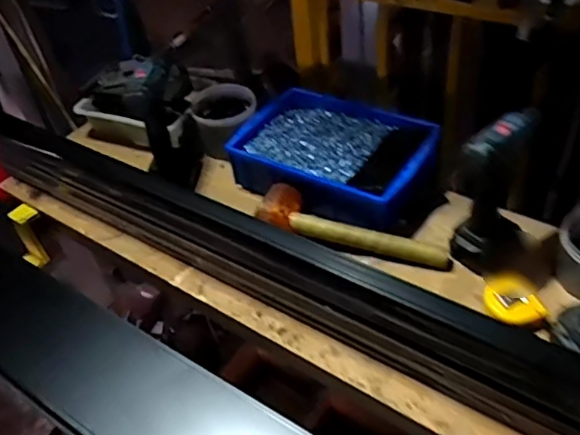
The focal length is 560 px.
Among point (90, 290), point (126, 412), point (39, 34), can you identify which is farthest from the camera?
point (90, 290)

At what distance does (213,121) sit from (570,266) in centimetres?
61.1

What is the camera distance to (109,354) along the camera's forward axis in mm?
710

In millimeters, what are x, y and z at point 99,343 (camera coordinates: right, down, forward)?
(-246, 163, 723)

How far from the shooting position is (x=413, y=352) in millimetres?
636

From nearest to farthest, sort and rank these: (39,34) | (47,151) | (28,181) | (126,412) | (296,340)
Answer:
1. (126,412)
2. (296,340)
3. (47,151)
4. (28,181)
5. (39,34)

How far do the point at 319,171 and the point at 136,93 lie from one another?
294 mm

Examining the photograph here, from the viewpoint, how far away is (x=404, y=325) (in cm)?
61.2

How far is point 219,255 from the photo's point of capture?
771mm

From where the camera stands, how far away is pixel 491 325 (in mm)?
553

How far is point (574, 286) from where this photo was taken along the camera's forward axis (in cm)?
73.6

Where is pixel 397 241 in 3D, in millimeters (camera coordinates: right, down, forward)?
(151, 33, 789)

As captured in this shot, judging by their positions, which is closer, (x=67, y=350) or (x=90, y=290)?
(x=67, y=350)

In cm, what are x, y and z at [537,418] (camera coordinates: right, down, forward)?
(25.5, 20.8, 57.9)

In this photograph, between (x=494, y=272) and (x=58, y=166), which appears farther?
(x=58, y=166)

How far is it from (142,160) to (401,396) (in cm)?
66.1

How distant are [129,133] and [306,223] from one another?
0.483 metres

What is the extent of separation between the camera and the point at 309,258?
0.651m

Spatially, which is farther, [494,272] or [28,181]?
[28,181]

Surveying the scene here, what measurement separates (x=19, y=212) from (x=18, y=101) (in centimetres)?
34.0

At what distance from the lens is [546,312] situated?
68.4 centimetres

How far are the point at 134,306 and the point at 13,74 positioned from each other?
603 mm

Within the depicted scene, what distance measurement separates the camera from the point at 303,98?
983 mm
